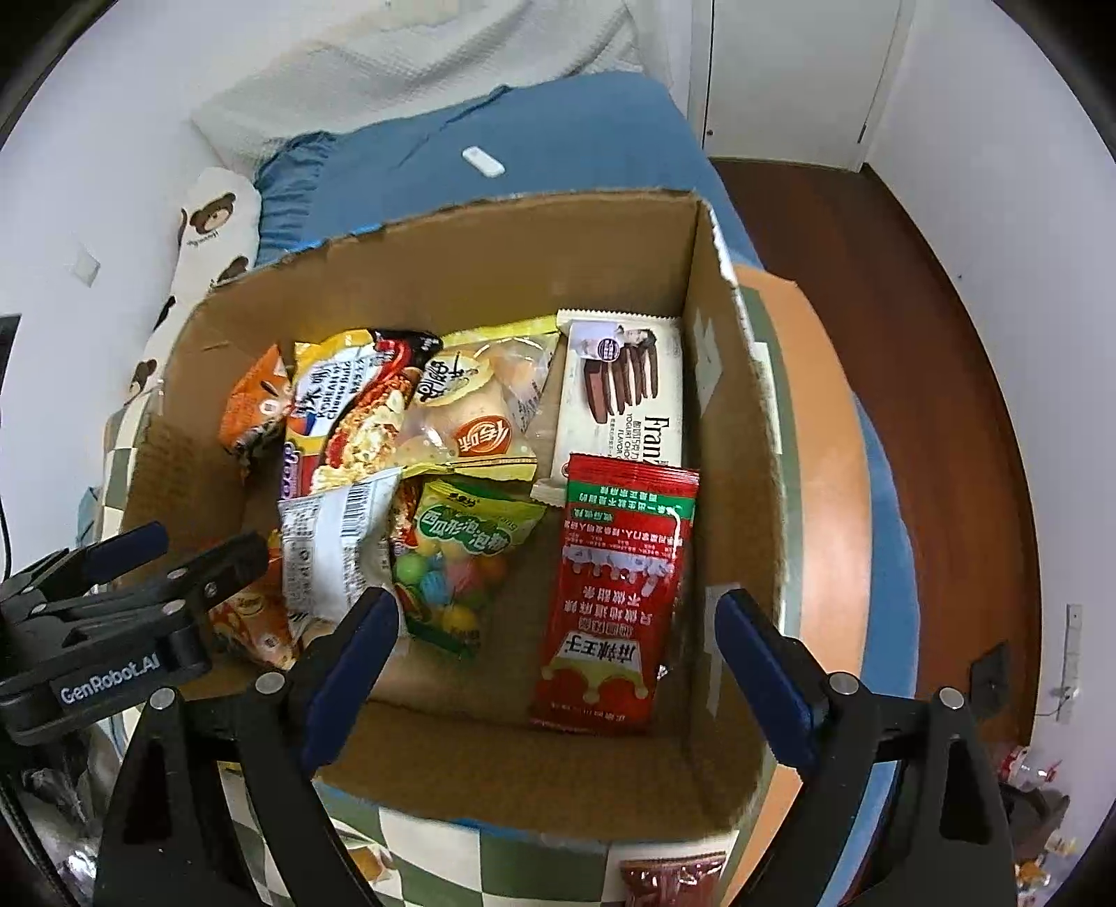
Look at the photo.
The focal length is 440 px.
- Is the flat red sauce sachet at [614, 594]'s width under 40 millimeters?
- no
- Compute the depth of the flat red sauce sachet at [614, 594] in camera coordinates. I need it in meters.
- 0.178 meters
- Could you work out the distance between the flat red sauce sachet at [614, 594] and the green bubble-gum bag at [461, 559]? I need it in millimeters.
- 73 millimeters
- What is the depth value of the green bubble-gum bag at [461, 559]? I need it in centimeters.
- 19.9 centimeters
